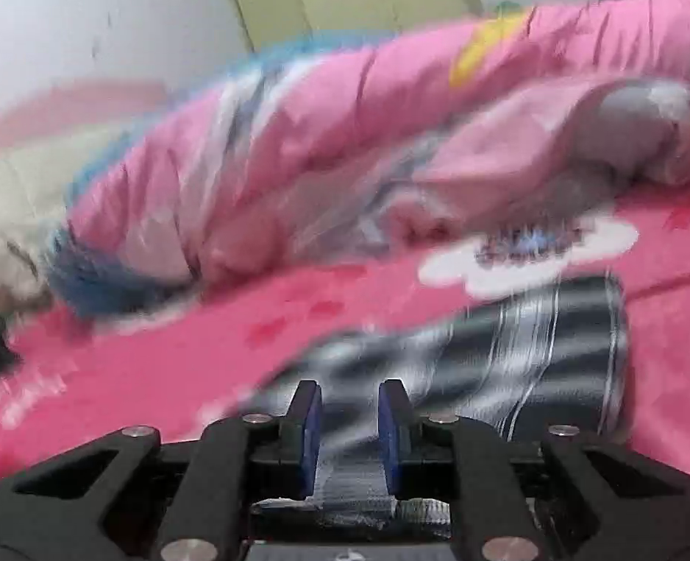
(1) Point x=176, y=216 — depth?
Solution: 715 millimeters.
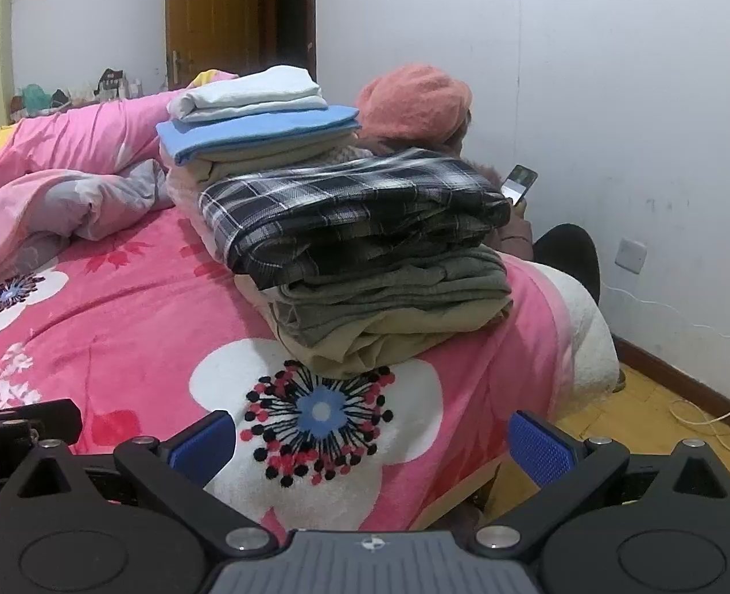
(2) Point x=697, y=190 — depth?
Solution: 799 millimeters.
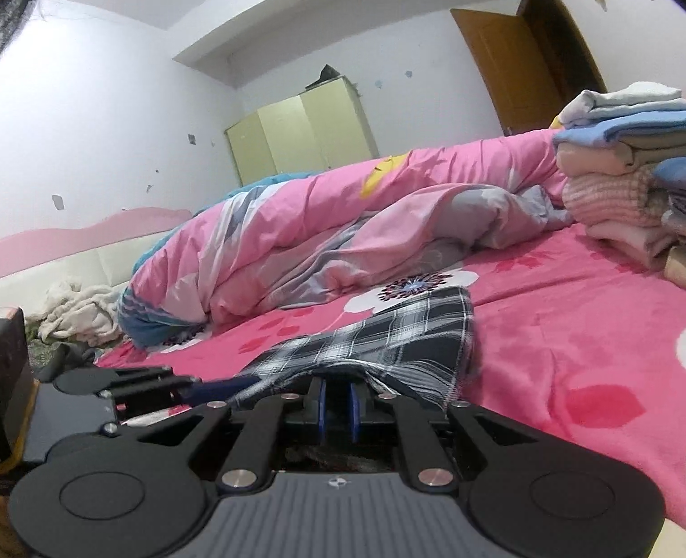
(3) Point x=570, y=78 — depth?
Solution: 1786 millimeters.
